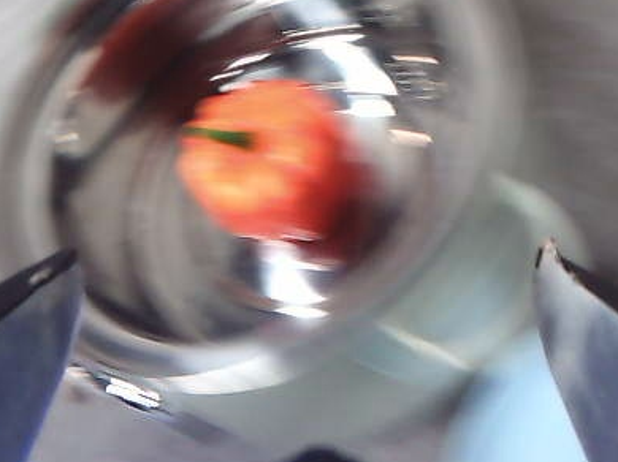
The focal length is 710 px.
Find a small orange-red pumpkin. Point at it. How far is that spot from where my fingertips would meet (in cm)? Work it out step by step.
Where the fingertips would meet: at (308, 266), depth ≈ 13.4 cm
Small orange-red pumpkin: at (267, 155), depth ≈ 31.5 cm
Forward = object depth - fingertip depth = 31.5 - 13.4 = 18.1 cm
Right of the fingertips ≈ -1.8 cm
Down from the fingertips ≈ -1.4 cm
Distance = √(forward² + right² + down²) = √(18.1² + (-1.8)² + (-1.4)²) = 18.2 cm
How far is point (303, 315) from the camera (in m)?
0.251
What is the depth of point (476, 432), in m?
0.311
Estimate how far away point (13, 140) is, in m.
0.349
